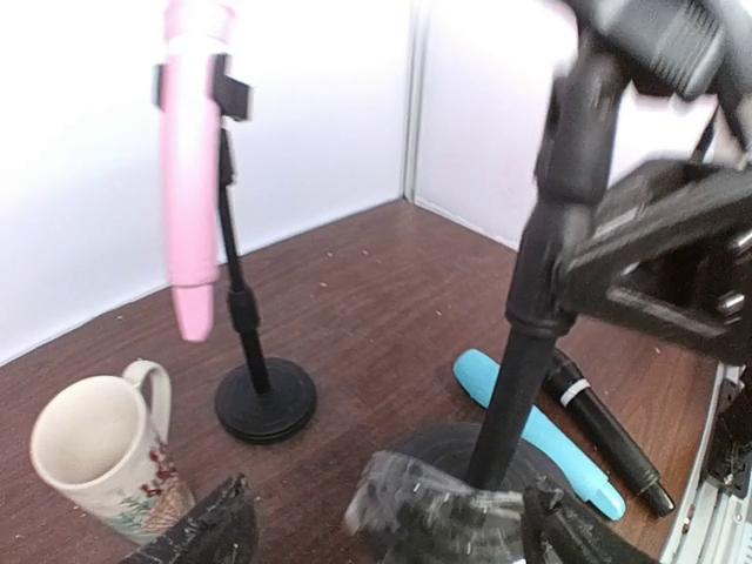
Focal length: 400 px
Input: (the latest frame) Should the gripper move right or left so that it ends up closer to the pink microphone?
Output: left
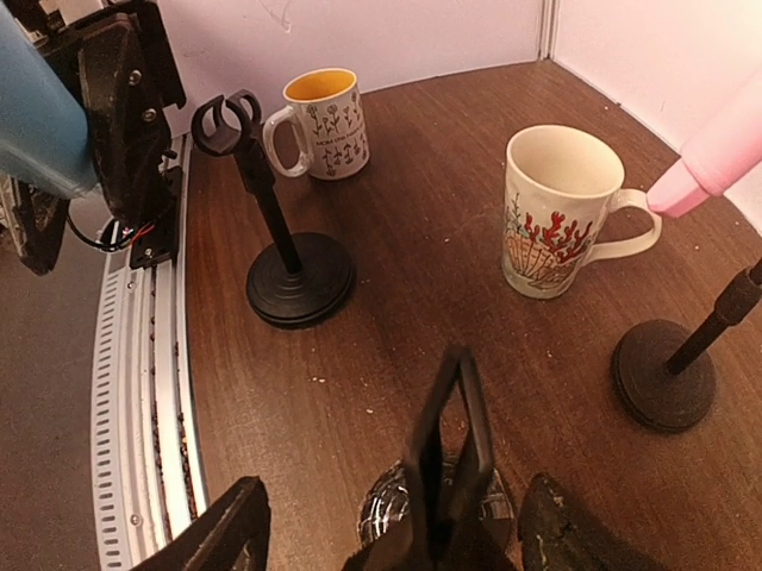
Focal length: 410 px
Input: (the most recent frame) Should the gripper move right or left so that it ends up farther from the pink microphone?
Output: left
